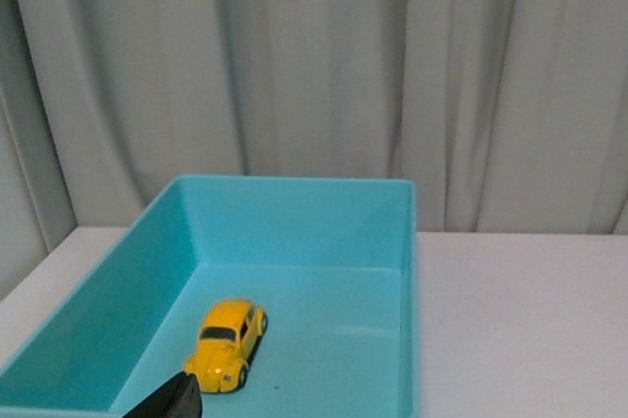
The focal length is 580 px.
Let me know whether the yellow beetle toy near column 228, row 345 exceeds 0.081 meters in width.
Nope.

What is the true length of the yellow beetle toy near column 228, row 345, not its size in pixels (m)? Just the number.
0.08

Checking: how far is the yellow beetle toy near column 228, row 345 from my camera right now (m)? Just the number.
0.43

